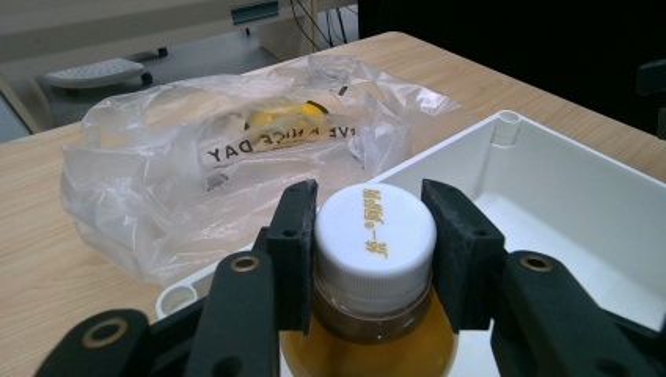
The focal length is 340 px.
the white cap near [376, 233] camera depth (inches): 3.3
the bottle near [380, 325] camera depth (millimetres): 83
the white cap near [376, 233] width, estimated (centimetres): 2.7
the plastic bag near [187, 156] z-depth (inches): 11.0
